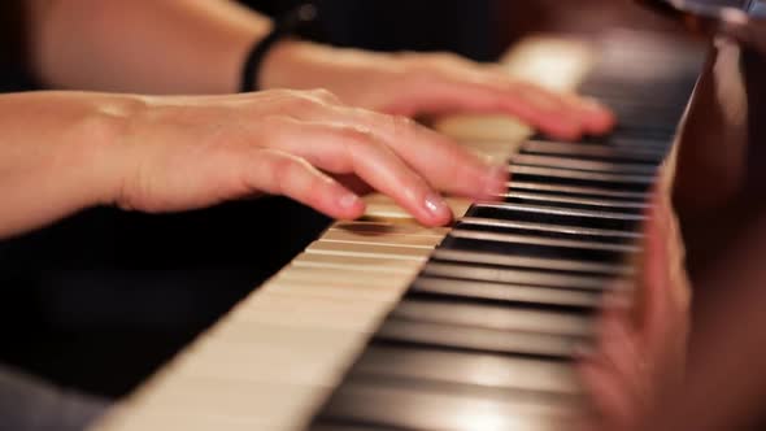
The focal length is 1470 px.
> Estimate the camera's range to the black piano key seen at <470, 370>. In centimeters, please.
60.6 cm
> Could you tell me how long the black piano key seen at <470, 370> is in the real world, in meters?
0.090 m
